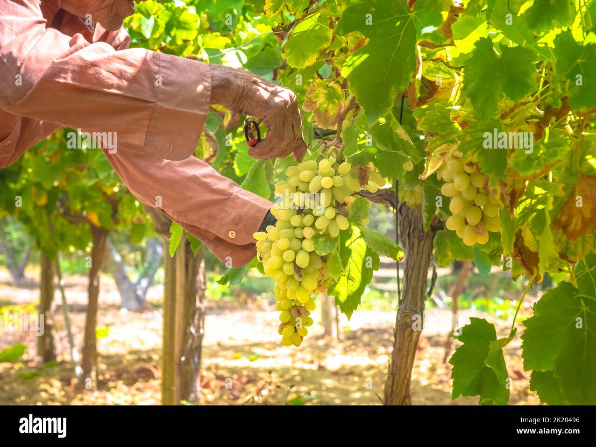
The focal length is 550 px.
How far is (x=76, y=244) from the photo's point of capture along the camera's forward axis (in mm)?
6593

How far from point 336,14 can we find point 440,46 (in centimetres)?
25

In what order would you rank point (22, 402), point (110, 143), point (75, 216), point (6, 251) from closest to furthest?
point (110, 143) < point (22, 402) < point (75, 216) < point (6, 251)

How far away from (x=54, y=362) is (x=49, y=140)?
10.9ft

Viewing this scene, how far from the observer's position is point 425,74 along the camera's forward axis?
1091mm

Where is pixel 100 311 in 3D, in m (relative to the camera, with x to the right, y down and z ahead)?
(-4.41, 1.96, 12.41)

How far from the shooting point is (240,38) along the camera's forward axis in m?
2.67

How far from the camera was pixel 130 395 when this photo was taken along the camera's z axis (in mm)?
5403

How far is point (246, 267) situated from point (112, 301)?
43.9 feet

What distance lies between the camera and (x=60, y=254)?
56.2ft

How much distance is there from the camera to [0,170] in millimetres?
6016

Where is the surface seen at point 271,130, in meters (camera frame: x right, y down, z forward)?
(-0.06, -0.20, 1.20)

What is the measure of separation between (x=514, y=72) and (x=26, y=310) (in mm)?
10757

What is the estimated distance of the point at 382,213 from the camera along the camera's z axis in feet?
48.6

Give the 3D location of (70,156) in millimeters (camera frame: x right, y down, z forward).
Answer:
(-2195, -648, 5349)

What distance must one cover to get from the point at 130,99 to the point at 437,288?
26.0 ft

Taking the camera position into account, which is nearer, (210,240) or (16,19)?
(16,19)

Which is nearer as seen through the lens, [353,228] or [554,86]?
[554,86]

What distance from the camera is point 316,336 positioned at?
781 centimetres

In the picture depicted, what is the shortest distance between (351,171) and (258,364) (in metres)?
5.44

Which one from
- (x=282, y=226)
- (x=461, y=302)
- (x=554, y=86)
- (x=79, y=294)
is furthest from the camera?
(x=79, y=294)

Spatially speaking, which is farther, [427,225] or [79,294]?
[79,294]

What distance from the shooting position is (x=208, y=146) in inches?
78.6
